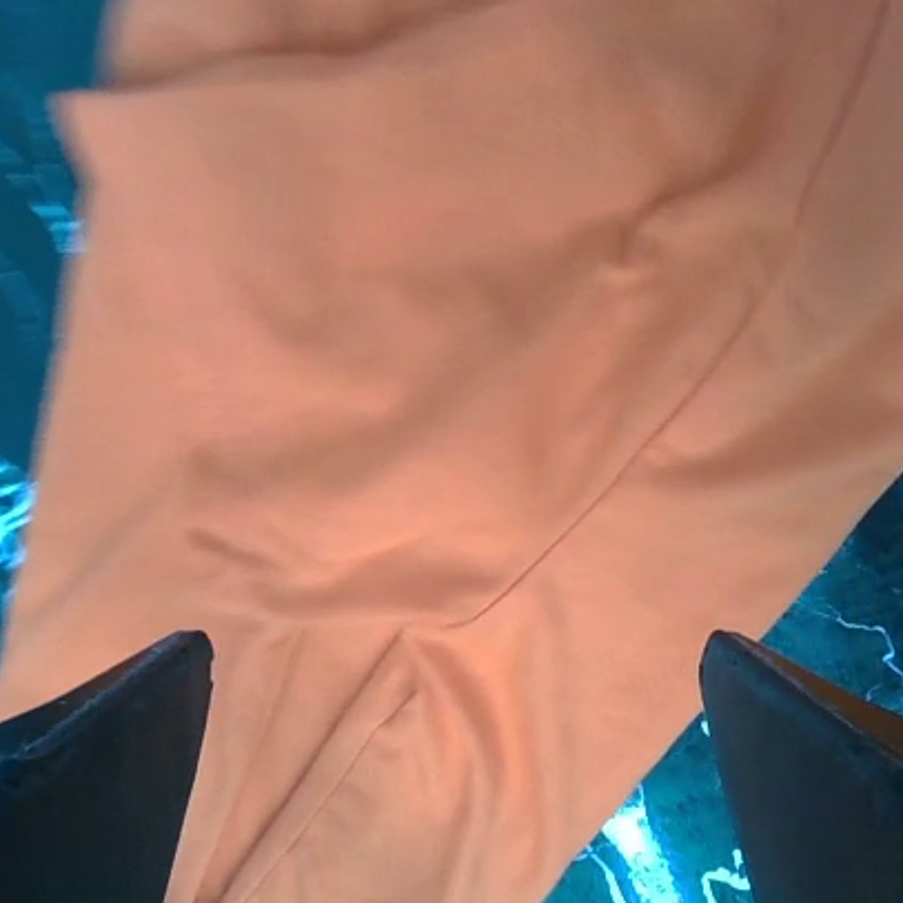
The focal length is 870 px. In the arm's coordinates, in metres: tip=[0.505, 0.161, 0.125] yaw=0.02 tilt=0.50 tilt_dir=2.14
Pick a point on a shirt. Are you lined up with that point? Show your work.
Shirt: pixel (500, 444)
Where the gripper would land: (557, 459)
Error right in the picture ≈ -0.017 m
Error up in the picture ≈ 0.002 m
Picture right, in the arm's axes = (cos(yaw), sin(yaw)) = (cos(0.02), sin(0.02)) = (1.000, 0.020)
Picture up, in the arm's axes = (-sin(yaw), cos(yaw)) = (-0.020, 1.000)
Move = error right × picture right + error up × picture up = -0.017 × (1.000, 0.020) + 0.002 × (-0.020, 1.000) = (-0.017, 0.002) m
New position = tip + move = (0.505, 0.161) + (-0.017, 0.002) = (0.488, 0.163) m
Length of the move = √((-0.017)² + 0.002²) = 0.017 m
Lined up (within 0.02 m)? 0.017 < 0.02, so yes
